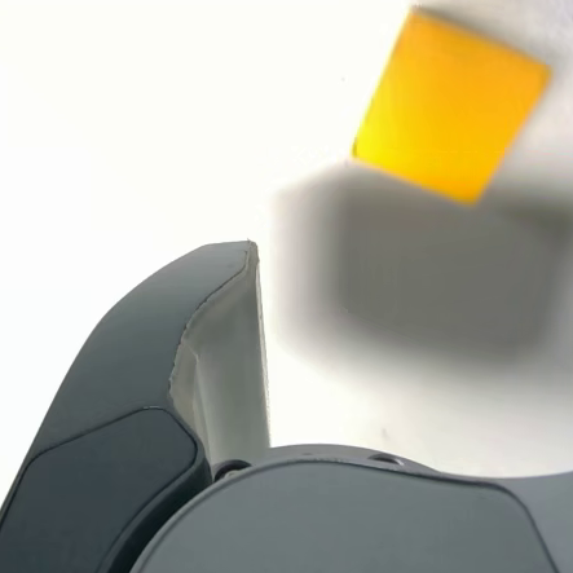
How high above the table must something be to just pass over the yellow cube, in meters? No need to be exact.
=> about 0.04 metres
